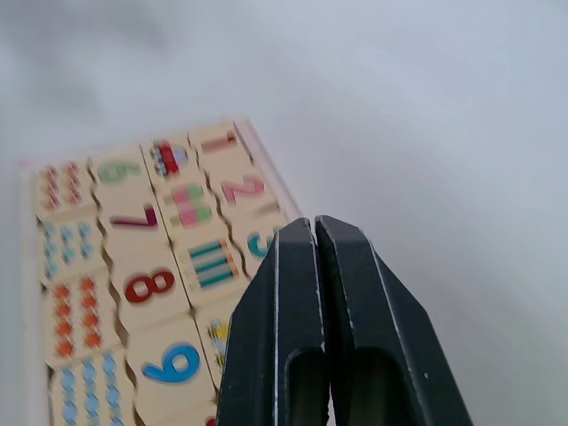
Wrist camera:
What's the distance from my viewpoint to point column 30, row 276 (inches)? 6.7
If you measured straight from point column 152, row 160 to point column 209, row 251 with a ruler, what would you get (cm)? 6.8
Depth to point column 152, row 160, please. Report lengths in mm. 213
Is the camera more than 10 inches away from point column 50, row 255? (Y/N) N
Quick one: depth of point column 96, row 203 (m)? 0.194
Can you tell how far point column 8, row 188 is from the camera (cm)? 20.1
